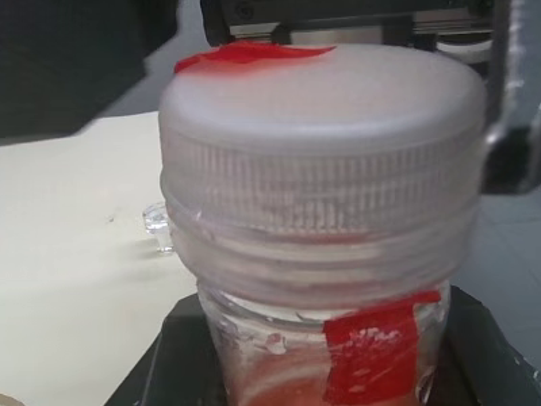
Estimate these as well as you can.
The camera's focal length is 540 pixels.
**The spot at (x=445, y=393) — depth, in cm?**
approximately 6.3 cm

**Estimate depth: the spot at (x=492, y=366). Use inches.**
approximately 2.4 in

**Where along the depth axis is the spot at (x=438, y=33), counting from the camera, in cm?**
approximately 10.0 cm

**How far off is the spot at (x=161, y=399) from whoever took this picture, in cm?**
approximately 5.9 cm

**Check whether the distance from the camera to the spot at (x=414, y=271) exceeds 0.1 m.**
no

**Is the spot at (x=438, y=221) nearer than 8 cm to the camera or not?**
yes

